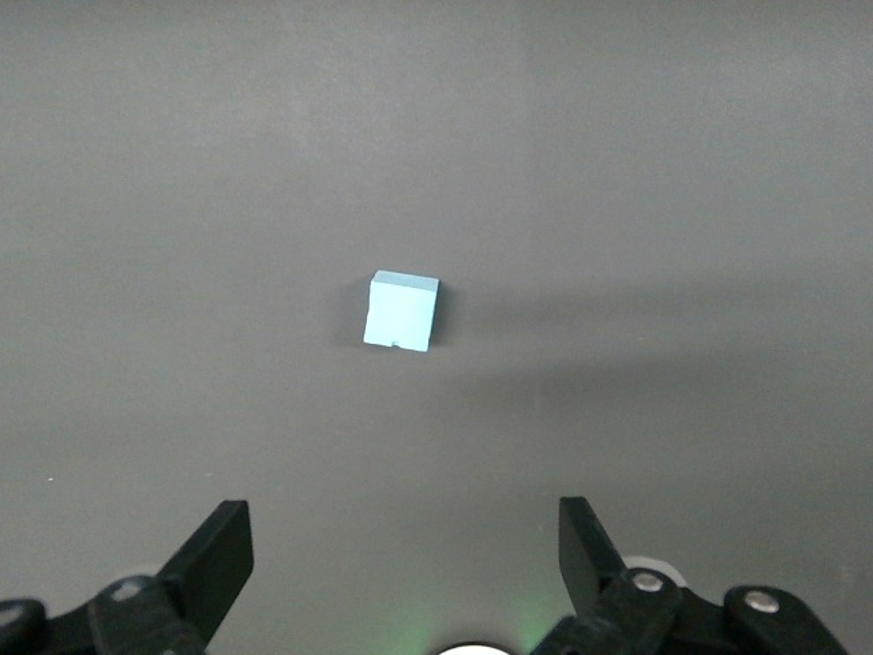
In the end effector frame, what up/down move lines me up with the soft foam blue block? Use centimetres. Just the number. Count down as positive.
-6.5
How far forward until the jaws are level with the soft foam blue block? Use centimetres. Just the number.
32.9
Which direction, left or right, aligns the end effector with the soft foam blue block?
left
